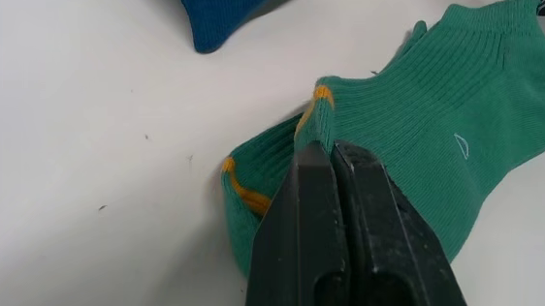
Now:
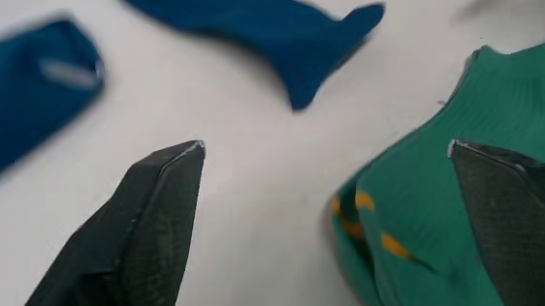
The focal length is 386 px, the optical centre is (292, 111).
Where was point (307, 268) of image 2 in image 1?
[173, 250]
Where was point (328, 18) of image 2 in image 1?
out of view
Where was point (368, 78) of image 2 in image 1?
[295, 32]
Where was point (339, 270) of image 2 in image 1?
[217, 256]
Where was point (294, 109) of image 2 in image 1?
[198, 50]
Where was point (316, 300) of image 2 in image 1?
[176, 294]
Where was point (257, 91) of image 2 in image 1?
[153, 20]
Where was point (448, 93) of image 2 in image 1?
[383, 64]
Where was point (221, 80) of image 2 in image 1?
out of view
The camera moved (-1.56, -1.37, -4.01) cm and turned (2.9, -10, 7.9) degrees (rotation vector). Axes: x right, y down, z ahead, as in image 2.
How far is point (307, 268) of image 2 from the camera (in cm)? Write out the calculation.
Same point in image 1: (173, 250)
Lens distortion: small
With the camera's turn undone = (173, 250) rotated by (-2.9, 10, -7.9) degrees = (263, 278)
Parallax in x = 263 - 307 = -44 px
Pixels from centre = 263 - 292 = -29 px
Depth = (focal length * move right - pixels from centre * move ahead) / parallax = (386 * (-1.56) - (-29) * (-4.01)) / (-44) = (-602.16 - 116.29) / (-44) = -718.45 / (-44) = 16.3 cm
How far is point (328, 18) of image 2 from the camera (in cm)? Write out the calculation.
Same point in image 1: out of view, so can't triangulate
Depth: about 27.1 cm
